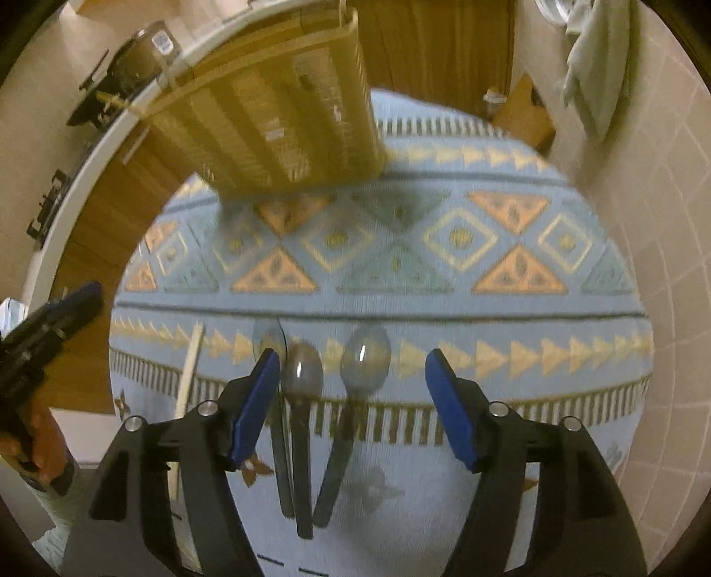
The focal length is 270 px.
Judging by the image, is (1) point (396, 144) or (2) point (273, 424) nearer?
(2) point (273, 424)

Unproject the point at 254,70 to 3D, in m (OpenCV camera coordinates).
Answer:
(-0.065, -0.140, 0.124)

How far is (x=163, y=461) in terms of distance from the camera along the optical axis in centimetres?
5.5

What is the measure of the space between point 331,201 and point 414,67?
3.510 feet

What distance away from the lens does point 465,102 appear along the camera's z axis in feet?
3.12

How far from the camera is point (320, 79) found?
0.455 ft

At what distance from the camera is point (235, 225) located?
259 millimetres

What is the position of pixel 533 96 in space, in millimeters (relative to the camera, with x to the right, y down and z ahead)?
(558, -604, 553)

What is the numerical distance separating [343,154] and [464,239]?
0.12m

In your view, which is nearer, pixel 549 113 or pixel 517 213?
pixel 517 213

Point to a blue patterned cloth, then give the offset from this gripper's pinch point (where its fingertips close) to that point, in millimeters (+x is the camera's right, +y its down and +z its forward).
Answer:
(445, 275), offset (67, -47, 71)

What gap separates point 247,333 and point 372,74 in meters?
1.21

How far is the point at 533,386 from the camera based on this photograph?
15.9 cm

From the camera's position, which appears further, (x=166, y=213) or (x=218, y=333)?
(x=166, y=213)

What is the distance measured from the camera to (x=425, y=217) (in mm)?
218

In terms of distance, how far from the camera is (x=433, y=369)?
0.11 metres

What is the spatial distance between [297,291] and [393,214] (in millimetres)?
103

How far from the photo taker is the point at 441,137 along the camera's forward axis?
9.63 inches
